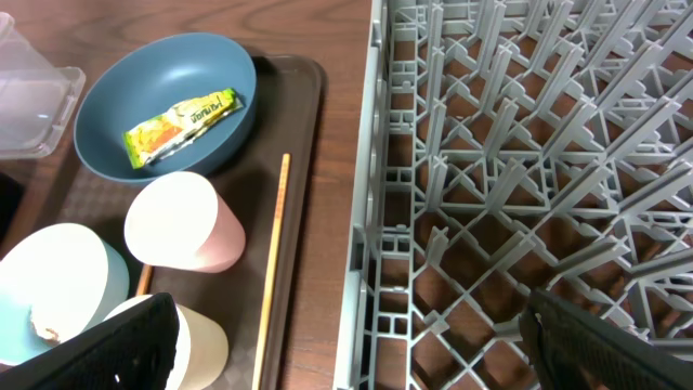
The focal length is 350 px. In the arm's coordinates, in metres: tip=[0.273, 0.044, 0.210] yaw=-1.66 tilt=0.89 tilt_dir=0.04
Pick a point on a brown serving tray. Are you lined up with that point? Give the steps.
Brown serving tray: pixel (88, 200)
Spot straight below the gripper: (385, 350)
Offset right in the image ≈ -0.326 m
Offset up in the image ≈ 0.153 m
Image right, in the arm's axes = (cos(yaw), sin(yaw)) = (cos(-1.66), sin(-1.66)) = (-0.089, -0.996)
Image up, in the arm's axes = (-sin(yaw), cos(yaw)) = (0.996, -0.089)
Move = offset right × image right + offset up × image up = -0.326 × (-0.089, -0.996) + 0.153 × (0.996, -0.089) = (0.181, 0.311) m
Target = tip + move = (0.273, 0.044) + (0.181, 0.311) = (0.454, 0.355) m
Distance to move = √(0.181² + 0.311²) = 0.360 m
Lined up (within 0.02 m)? 0.360 ≥ 0.02, so no
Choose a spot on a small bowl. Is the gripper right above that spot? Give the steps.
Small bowl: pixel (188, 65)
Spot straight below the gripper: (385, 350)
Offset right in the image ≈ -0.221 m
Offset up in the image ≈ 0.316 m
Image right, in the arm's axes = (cos(yaw), sin(yaw)) = (cos(-1.66), sin(-1.66)) = (-0.089, -0.996)
Image up, in the arm's axes = (-sin(yaw), cos(yaw)) = (0.996, -0.089)
Move = offset right × image right + offset up × image up = -0.221 × (-0.089, -0.996) + 0.316 × (0.996, -0.089) = (0.334, 0.192) m
Target = tip + move = (0.273, 0.044) + (0.334, 0.192) = (0.607, 0.236) m
Distance to move = √(0.334² + 0.192²) = 0.385 m
Lined up (within 0.02 m)? 0.385 ≥ 0.02, so no
